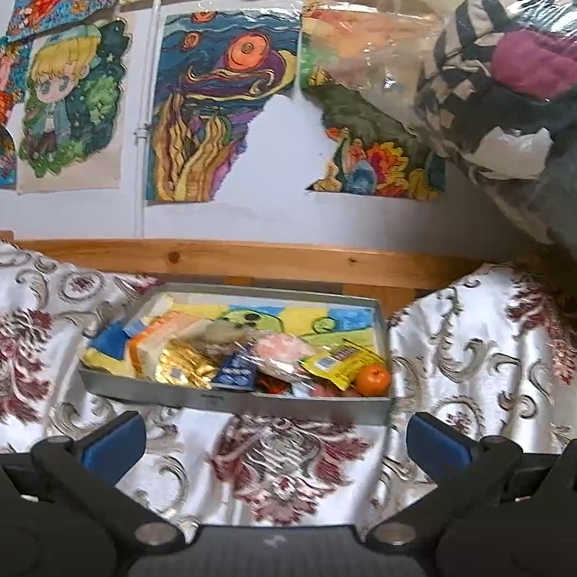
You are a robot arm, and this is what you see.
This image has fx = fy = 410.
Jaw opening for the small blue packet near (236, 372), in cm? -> About 4.0 cm
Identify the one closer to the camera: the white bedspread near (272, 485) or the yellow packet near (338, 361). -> The white bedspread
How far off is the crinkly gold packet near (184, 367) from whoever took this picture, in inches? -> About 16.7 in
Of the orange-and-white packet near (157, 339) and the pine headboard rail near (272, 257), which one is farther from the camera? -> The pine headboard rail
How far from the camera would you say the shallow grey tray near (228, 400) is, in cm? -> About 40.3 cm
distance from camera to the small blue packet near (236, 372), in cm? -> About 41.3 cm
